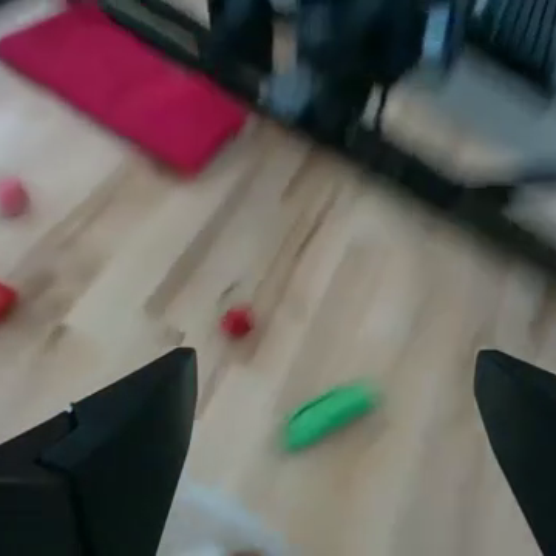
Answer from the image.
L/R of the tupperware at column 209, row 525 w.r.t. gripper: left
